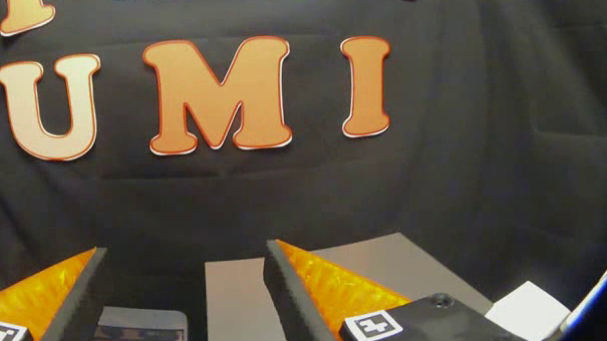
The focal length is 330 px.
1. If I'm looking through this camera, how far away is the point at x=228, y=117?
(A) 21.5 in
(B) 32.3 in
(B)
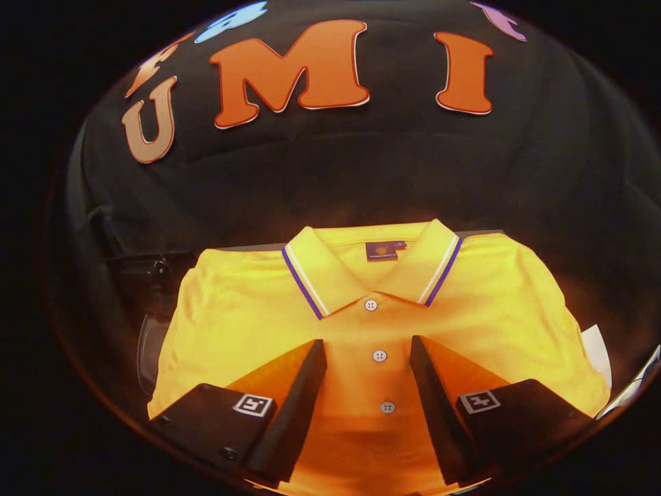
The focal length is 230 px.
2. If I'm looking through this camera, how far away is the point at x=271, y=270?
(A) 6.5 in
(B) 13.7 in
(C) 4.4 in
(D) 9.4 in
(D)
